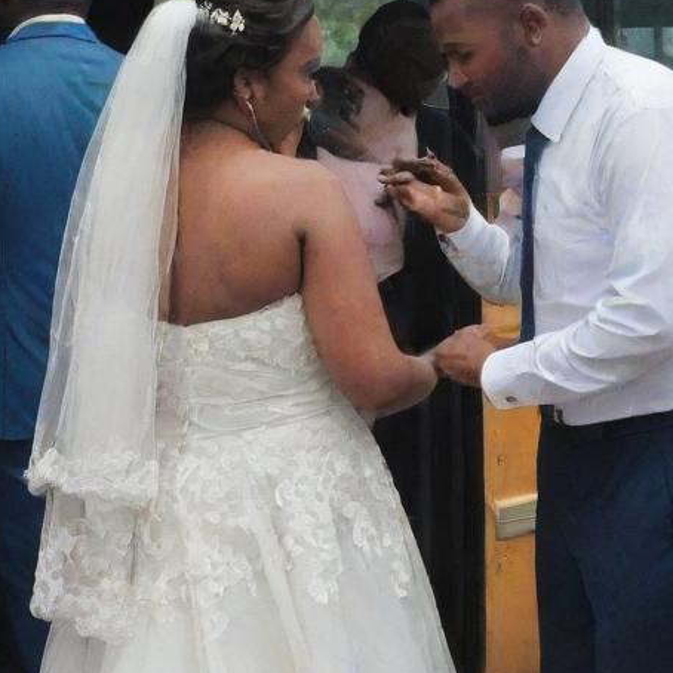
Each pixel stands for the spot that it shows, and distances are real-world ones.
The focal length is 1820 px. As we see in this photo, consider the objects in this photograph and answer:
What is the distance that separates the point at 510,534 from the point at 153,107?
1.82 meters

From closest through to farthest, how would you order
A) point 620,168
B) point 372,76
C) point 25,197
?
point 620,168, point 25,197, point 372,76

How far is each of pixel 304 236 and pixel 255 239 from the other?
82 millimetres

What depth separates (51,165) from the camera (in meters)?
3.69

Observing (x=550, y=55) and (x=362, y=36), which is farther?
(x=362, y=36)

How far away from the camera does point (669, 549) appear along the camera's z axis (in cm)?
307

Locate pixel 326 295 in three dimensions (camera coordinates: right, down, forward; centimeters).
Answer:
(-2, -7, 308)

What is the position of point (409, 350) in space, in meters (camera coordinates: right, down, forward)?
(0.18, 0.03, 4.50)

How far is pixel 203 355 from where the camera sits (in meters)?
3.12

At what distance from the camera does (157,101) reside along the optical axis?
3.08 meters

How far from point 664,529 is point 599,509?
136 millimetres

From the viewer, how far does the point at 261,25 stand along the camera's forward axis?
122 inches

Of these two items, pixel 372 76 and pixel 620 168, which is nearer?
pixel 620 168

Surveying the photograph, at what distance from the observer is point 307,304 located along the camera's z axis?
3.10 meters

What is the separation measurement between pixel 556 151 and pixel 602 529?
0.66m

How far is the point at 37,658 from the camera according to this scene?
149 inches

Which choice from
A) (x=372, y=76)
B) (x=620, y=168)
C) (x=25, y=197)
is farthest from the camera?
(x=372, y=76)

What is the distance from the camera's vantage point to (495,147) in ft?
14.6

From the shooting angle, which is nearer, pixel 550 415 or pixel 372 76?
pixel 550 415

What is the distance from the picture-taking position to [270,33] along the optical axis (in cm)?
310

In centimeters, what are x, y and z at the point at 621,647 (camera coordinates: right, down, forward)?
(49, 53, 313)

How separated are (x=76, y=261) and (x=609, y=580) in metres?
1.07

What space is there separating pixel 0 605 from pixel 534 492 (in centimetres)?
135
